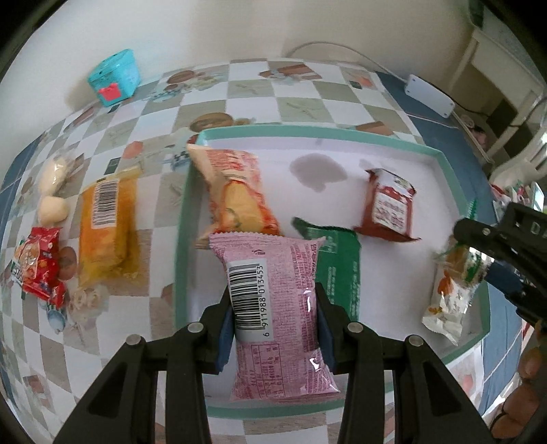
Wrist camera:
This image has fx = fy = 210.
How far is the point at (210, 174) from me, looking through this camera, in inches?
5.6 inches

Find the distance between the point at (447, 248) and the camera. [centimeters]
17.5 centimeters

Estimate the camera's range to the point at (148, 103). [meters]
0.242 meters

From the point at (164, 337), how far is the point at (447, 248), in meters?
0.293 meters

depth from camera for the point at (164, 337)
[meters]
0.138 meters

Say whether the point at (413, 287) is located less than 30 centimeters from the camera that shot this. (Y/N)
Y

